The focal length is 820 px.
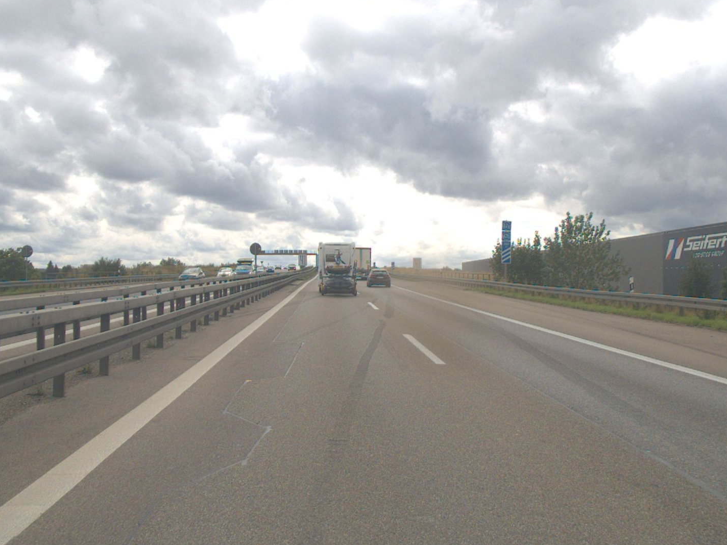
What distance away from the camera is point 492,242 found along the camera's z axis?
58.1m

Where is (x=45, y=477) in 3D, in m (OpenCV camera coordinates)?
(-2.27, 1.40, 5.85)

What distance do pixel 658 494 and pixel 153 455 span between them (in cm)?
382

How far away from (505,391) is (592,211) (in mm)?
54905

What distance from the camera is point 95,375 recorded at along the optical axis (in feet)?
37.2

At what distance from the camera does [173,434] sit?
7.45m

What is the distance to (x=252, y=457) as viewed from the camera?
653 cm

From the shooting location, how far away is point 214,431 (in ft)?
24.9

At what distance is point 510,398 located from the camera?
9761 mm

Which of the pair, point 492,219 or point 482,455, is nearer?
point 482,455

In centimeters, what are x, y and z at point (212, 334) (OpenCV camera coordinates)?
(-341, 133, 1853)

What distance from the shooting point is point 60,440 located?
7.23 meters

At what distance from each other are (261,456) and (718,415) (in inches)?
201

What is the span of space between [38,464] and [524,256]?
202 ft

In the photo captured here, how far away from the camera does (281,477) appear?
5.95 m

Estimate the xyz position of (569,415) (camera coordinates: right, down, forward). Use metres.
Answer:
(2.17, 1.44, 8.76)

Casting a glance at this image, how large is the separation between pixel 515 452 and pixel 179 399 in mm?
4179

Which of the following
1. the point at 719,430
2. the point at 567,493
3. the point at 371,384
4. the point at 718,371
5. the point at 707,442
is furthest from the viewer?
the point at 718,371

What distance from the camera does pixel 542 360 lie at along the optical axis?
14.1 meters

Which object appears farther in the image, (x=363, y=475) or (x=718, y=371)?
(x=718, y=371)

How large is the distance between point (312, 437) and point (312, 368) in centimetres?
504

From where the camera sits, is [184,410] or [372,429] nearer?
[372,429]

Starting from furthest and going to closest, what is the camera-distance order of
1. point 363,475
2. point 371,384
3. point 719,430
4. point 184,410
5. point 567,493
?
point 371,384 > point 184,410 > point 719,430 > point 363,475 > point 567,493
